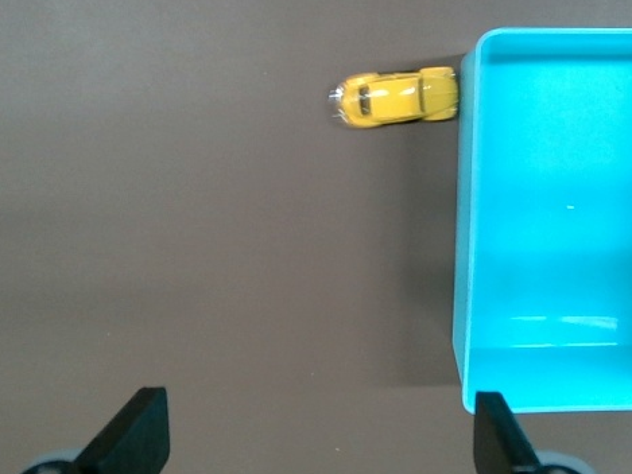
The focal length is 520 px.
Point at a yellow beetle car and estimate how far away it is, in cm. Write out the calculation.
Position in the image: (371, 100)
Edges: (332, 103), (457, 92)
Span in the image = sqrt((457 - 332)**2 + (103 - 92)**2) = 125 px
Physical span ~ 11.6 cm
Distance from the camera = focal length * physical span / span in the image = 520 * 11.6 / 125 = 48.3 cm
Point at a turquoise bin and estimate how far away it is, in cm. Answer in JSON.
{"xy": [619, 150], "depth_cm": 50.4}
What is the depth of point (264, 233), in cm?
52.0
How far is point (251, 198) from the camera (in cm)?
51.2
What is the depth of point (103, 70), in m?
0.48
